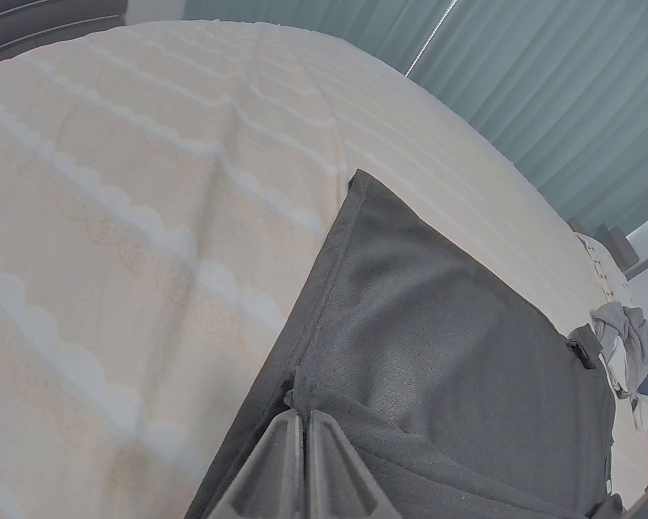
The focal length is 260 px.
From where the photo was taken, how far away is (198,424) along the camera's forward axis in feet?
0.294

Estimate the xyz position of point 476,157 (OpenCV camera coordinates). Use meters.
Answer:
(0.386, -0.262, 0.593)

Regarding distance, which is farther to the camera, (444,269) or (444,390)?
(444,269)

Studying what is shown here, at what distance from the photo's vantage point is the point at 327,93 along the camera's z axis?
0.365 m

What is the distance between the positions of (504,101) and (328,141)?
144.6cm

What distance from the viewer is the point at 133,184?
138mm

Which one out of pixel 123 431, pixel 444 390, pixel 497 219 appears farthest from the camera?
pixel 497 219

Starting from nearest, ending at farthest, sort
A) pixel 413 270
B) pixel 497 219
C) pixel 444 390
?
pixel 444 390 → pixel 413 270 → pixel 497 219

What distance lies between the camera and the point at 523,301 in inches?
10.44

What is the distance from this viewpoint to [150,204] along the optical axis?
0.135 m

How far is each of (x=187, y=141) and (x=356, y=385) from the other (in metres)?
0.208

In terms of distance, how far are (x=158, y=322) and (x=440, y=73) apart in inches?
63.54

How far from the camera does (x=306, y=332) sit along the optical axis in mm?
130

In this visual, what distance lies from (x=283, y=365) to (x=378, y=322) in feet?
0.201

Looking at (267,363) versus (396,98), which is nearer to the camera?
(267,363)

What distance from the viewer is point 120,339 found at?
9.2cm

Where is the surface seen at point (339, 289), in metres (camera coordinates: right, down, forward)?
(0.009, 0.017, 0.151)

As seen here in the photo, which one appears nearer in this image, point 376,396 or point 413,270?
point 376,396

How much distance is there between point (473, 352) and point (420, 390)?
7.3 cm

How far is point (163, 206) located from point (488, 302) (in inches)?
10.96

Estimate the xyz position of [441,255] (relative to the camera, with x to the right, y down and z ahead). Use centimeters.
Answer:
(10.3, -0.5, 22.1)

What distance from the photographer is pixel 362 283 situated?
16.0 cm

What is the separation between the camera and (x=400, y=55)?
3.844 ft
